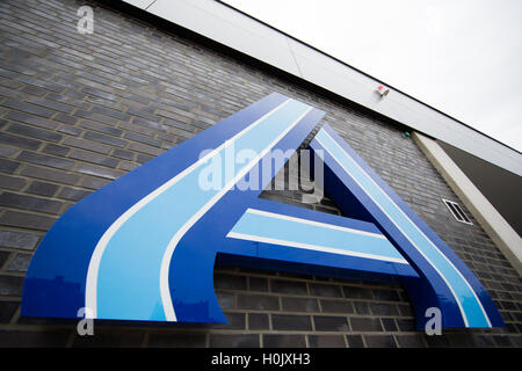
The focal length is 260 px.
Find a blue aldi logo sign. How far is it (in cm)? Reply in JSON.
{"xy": [234, 225], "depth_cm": 97.9}
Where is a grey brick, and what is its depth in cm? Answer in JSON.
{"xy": [110, 339], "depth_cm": 73.5}
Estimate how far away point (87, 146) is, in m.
1.08
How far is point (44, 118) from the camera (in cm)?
107.7
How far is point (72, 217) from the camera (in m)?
0.78
